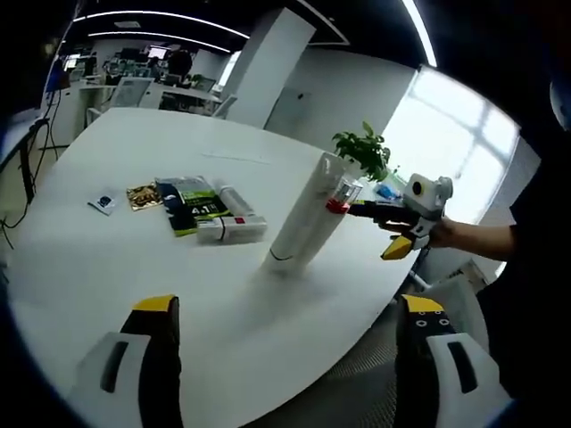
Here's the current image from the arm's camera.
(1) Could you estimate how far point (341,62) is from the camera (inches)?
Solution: Point (341,62) sits about 98.4 in away.
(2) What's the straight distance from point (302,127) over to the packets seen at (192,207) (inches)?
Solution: Somewhere around 130.0 in.
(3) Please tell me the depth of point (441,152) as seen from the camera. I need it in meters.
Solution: Maybe 1.740 m.
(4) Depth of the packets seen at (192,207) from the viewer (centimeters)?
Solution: The depth is 30.2 cm.
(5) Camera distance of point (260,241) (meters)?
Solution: I'd say 0.325 m.
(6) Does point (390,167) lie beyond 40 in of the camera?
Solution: Yes.
